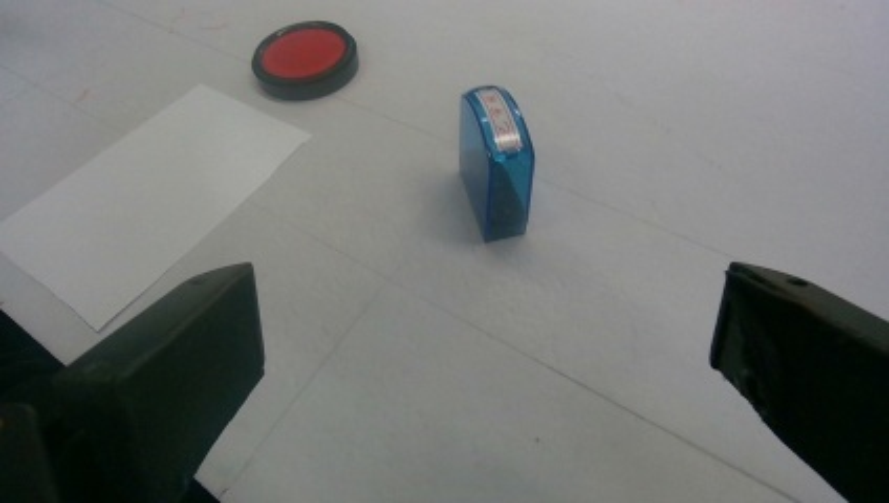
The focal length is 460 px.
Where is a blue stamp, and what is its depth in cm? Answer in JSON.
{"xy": [497, 162], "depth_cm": 18.1}
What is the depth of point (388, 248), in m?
0.225
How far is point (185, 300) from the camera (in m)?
0.073
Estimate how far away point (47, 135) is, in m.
0.286
